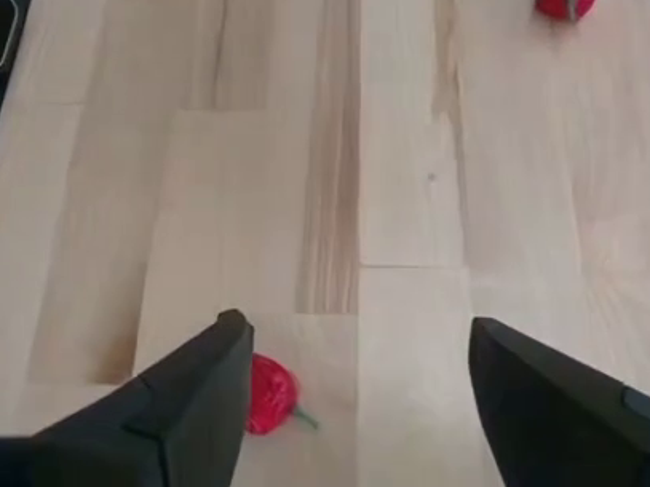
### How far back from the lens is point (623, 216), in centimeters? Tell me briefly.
22.2 centimetres, roughly.

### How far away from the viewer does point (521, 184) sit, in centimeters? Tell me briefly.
Roughly 23.0 centimetres.

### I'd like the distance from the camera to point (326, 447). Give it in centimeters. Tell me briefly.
19.9 centimetres.

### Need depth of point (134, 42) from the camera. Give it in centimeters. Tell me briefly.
About 27.1 centimetres.

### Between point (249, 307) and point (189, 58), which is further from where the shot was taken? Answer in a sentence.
Point (189, 58) is the farther one.

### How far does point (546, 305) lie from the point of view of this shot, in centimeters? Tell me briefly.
Approximately 21.1 centimetres.

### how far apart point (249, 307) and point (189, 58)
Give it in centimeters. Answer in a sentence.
I get 13.6 centimetres.

